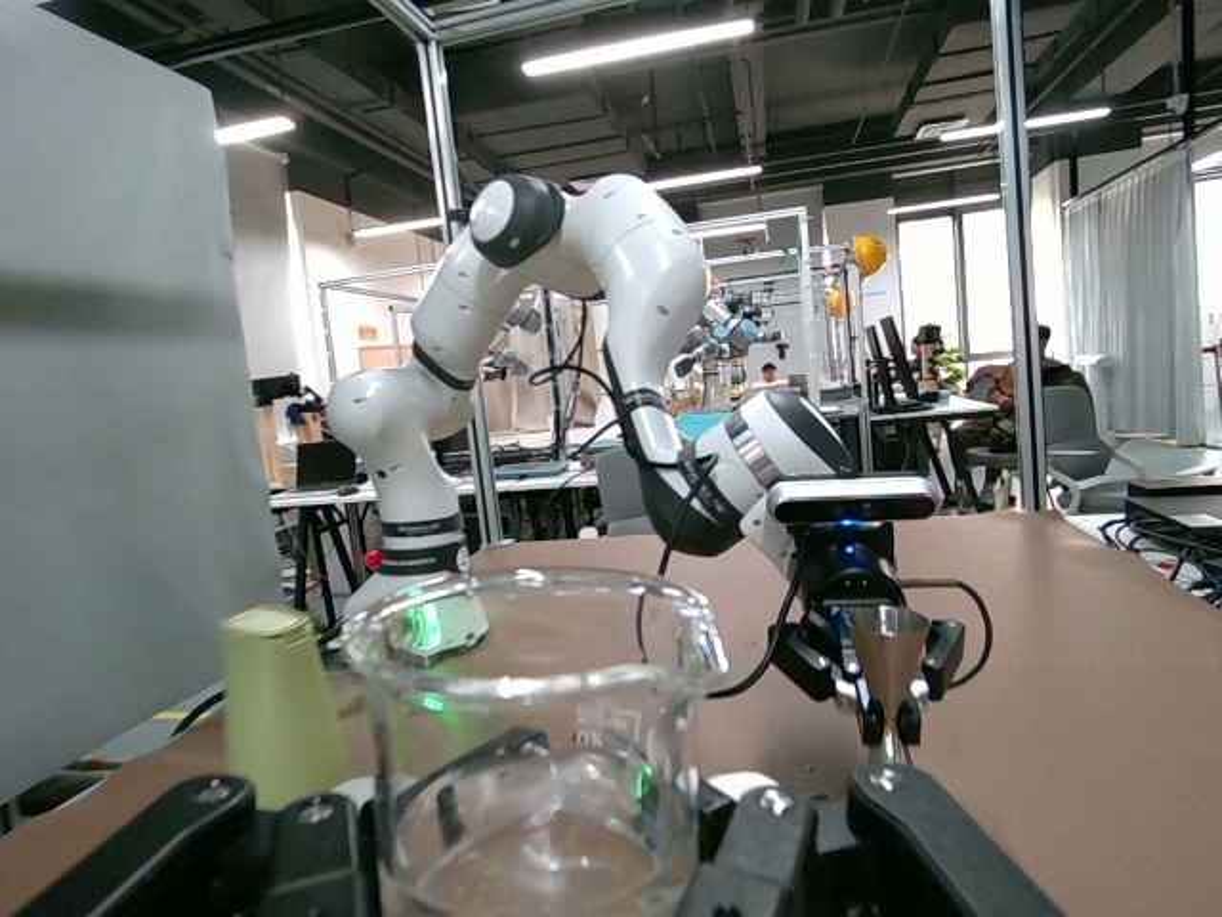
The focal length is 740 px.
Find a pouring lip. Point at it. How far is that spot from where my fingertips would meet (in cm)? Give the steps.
Where the fingertips would meet: at (566, 730), depth ≈ 16.4 cm
Pouring lip: at (694, 679), depth ≈ 10.0 cm
Ahead = object depth - fingertip depth = 10.0 - 16.4 = -6.4 cm
Right of the fingertips ≈ 2.1 cm
Down from the fingertips ≈ -3.0 cm
Straight-line distance = sqrt(ahead^2 + right^2 + down^2) = sqrt((-6.4)^2 + 2.1^2 + (-3.0)^2) = 7.4 cm
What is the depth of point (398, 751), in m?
0.09
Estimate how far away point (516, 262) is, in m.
0.78
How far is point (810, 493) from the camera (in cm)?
54.1
